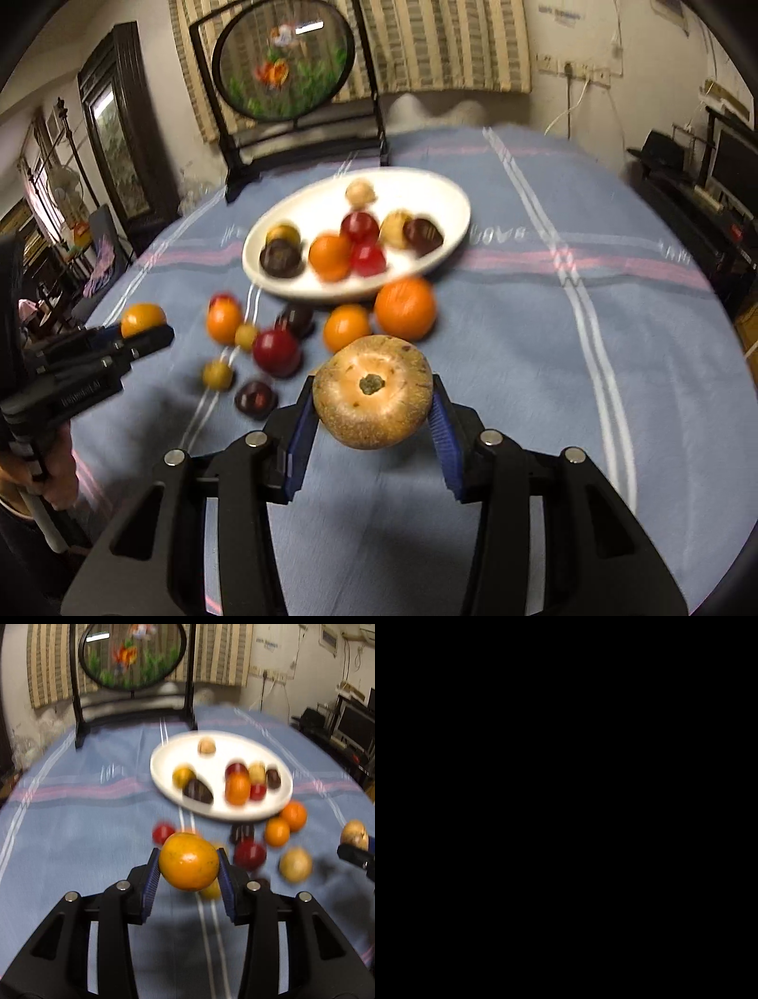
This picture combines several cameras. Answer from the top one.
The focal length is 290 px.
Input: Report the depth value at the surface at (329, 507). Report lengths in inches.
Output: About 5.5 inches.
Input: please estimate depth for the white plate located at (441, 200)
Report lengths in inches.
Output: About 12.8 inches.
Input: i need the depth for the speckled tan fruit located at (373, 397)
Report lengths in inches.
Output: About 3.8 inches.
